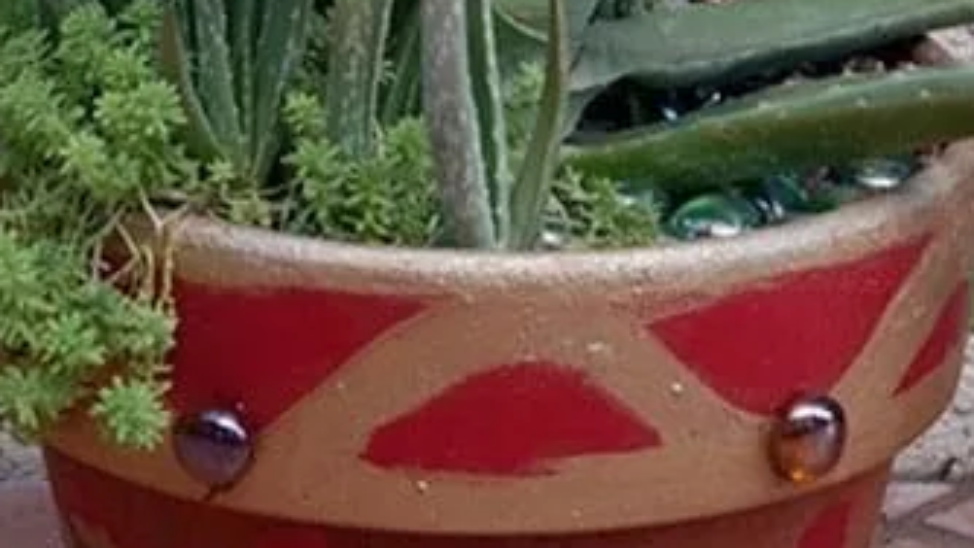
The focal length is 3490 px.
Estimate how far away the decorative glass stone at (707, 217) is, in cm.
106.2
